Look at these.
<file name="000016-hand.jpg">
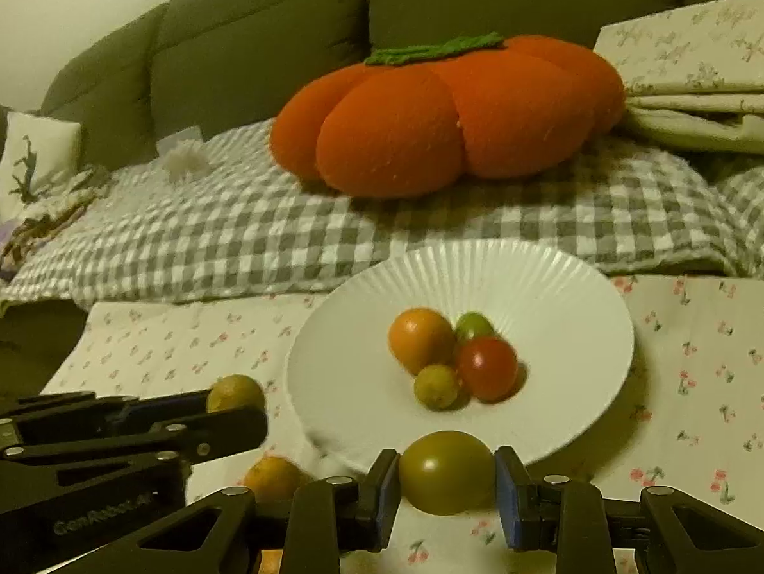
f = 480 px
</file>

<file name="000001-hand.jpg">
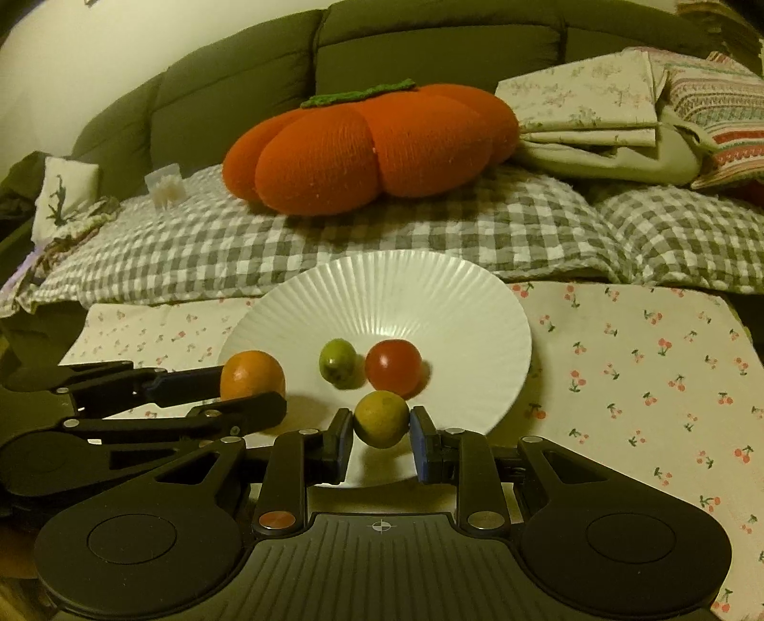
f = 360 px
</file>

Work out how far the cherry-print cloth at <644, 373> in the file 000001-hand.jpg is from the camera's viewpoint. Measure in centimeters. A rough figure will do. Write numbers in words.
Twenty centimetres
